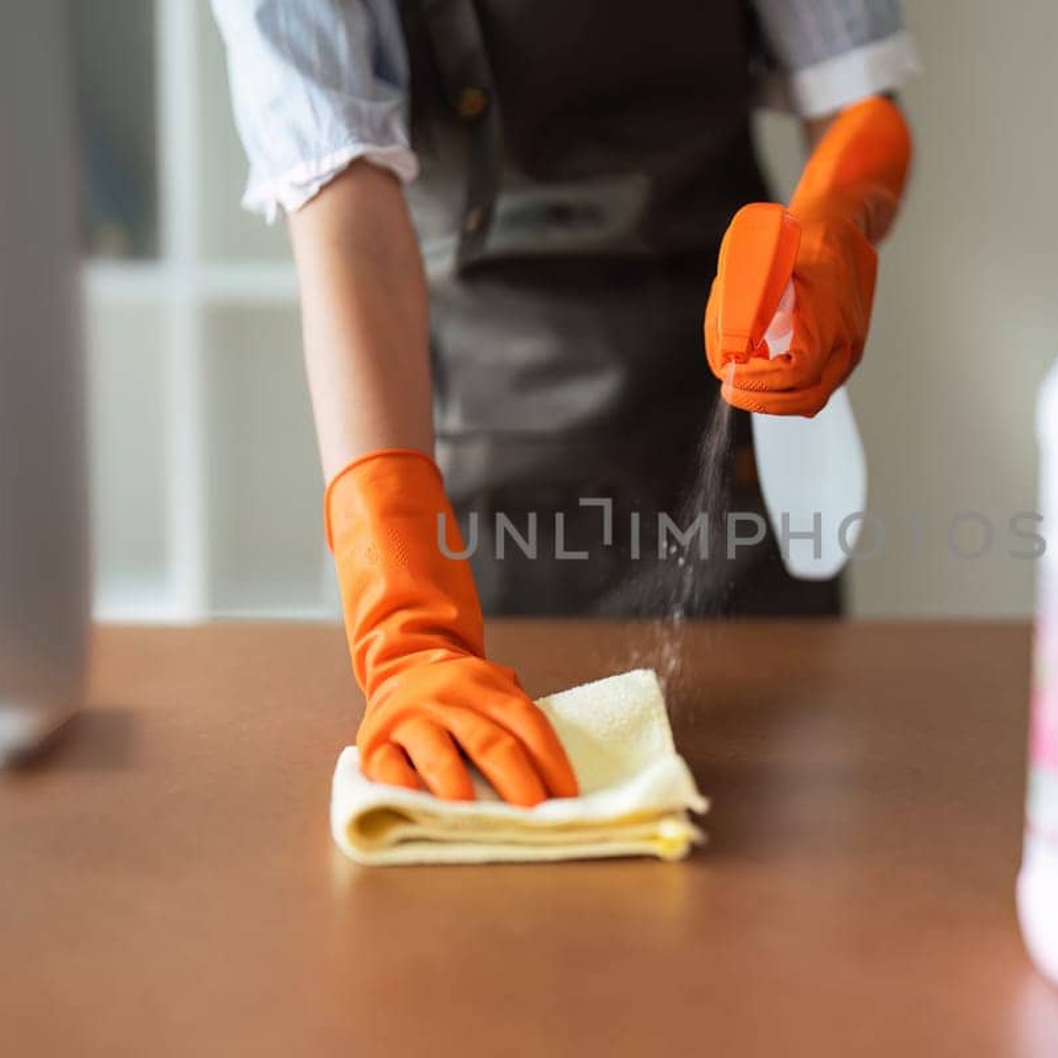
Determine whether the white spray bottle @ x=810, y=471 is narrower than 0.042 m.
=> No.
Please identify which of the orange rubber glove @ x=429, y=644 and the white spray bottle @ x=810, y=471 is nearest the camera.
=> orange rubber glove
